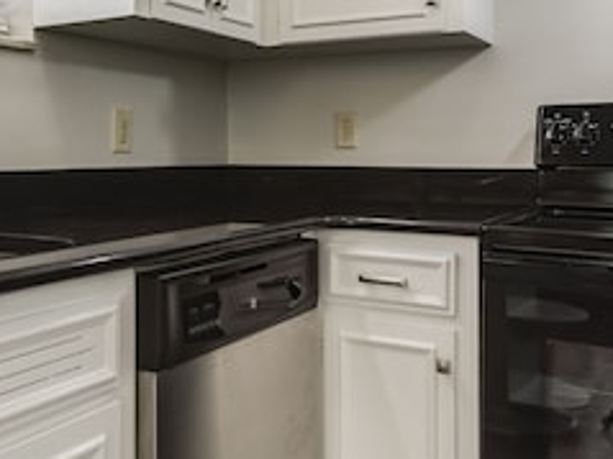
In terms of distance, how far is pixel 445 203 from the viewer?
7.68 ft

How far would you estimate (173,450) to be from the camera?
4.52 ft

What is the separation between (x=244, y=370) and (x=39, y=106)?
869 mm

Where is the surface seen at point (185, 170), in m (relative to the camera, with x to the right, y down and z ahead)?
(-0.40, -0.19, 2.45)

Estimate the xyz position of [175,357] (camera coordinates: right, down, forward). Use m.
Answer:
(-0.24, 0.22, 1.36)

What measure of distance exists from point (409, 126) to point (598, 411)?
3.48ft

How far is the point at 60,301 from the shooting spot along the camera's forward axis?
1151mm

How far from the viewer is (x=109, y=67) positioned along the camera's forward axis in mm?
2095

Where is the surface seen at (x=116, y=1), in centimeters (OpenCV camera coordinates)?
(-45, -54, 173)

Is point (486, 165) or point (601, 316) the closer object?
point (601, 316)

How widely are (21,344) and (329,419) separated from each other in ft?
3.33

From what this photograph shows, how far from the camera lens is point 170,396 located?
53.7 inches

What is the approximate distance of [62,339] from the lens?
3.81ft

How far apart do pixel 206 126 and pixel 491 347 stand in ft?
4.10

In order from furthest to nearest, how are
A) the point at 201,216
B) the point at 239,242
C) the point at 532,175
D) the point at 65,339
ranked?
1. the point at 532,175
2. the point at 201,216
3. the point at 239,242
4. the point at 65,339

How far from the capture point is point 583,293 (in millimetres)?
1633

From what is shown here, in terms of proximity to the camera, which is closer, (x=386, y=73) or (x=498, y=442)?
(x=498, y=442)

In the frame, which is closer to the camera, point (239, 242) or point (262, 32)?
point (239, 242)

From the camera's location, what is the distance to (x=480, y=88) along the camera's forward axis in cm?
233

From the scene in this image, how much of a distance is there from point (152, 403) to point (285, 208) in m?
0.93

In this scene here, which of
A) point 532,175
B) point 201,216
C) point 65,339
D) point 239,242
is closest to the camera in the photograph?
point 65,339

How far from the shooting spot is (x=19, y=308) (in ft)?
3.53

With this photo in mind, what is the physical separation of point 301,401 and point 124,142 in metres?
0.89
